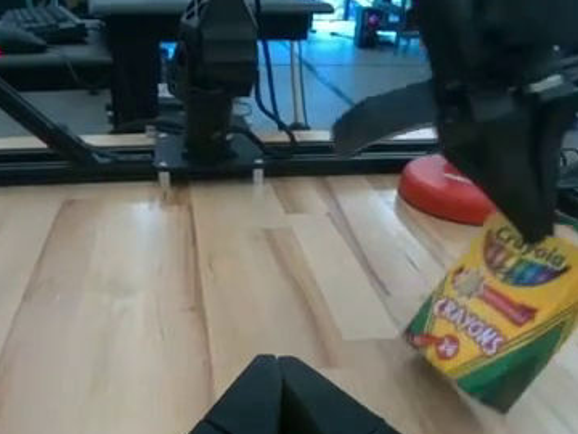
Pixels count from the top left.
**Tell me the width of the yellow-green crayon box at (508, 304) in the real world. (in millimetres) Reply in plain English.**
The physical width of the yellow-green crayon box at (508, 304) comes out to 72 millimetres.

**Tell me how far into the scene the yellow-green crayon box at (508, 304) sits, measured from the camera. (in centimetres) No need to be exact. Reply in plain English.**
Along the camera's viewing axis, the yellow-green crayon box at (508, 304) is 28 centimetres out.

